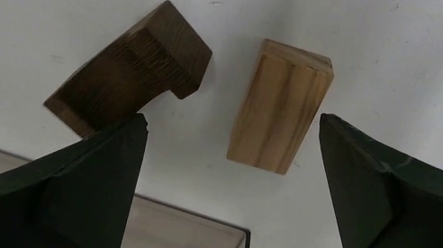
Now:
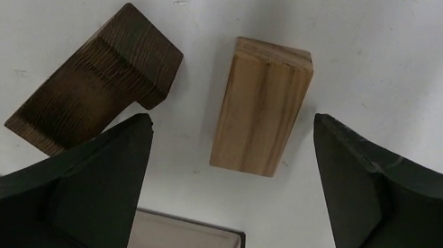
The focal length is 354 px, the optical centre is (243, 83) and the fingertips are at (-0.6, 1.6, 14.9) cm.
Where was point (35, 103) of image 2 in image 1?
[73, 86]
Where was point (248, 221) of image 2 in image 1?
[256, 218]
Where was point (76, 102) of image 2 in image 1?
[109, 89]
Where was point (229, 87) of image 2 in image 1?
[254, 85]
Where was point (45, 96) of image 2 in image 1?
[82, 80]
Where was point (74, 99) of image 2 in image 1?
[108, 85]
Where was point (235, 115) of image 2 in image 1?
[257, 112]
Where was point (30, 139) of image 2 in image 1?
[65, 119]
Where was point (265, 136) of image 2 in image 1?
[282, 134]
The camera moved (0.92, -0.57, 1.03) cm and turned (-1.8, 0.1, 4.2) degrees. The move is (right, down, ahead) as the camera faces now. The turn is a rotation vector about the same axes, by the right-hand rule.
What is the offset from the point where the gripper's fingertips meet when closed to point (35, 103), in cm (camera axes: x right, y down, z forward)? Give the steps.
Same point in image 1: (73, 86)
Lens distortion: small
Without the rotation = (73, 86) rotated by (1.8, -0.1, -4.2) degrees = (73, 87)
Shift in x = 73 - 35 = 38 px
Pixels from centre = 73 - 243 = -170 px
Depth = (focal length * move right - pixels from centre * move ahead) / shift = (354 * 0.92 - (-170) * 1.03) / 38 = (325.68 - (-175.1)) / 38 = 500.78 / 38 = 13.2 cm
Right of the camera ~ -7.9 cm
Down from the camera ~ 0.8 cm
Offset = (right, down, depth) - fingertips = (-7.9, 0.8, 13.2) - (-0.6, 1.6, 14.9) = (-7.3, -0.8, -1.7) cm
If I closed now, would that point be between the fingertips? no
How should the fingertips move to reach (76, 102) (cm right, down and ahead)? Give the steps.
Same point in image 1: (109, 89)
Lens distortion: small
Without the rotation = (109, 89) rotated by (1.8, -0.1, -4.2) degrees = (109, 88)
Shift in x = 109 - 76 = 33 px
Pixels from centre = 109 - 243 = -134 px
Depth = (focal length * move right - pixels from centre * move ahead) / shift = (354 * 0.92 - (-134) * 1.03) / 33 = (325.68 - (-138.02)) / 33 = 463.7 / 33 = 14.1 cm
Right of the camera = (x - centre x) * depth / focal length = (76 - 243) * 14.1 / 354 = -6.7 cm
Down from the camera = (y - centre y) * depth / focal length = (102 - 83) * 14.1 / 354 = 0.8 cm
Offset = (right, down, depth) - fingertips = (-6.7, 0.8, 14.1) - (-0.6, 1.6, 14.9) = (-6.1, -0.8, -0.8) cm
If I closed now, would that point be between the fingertips? no
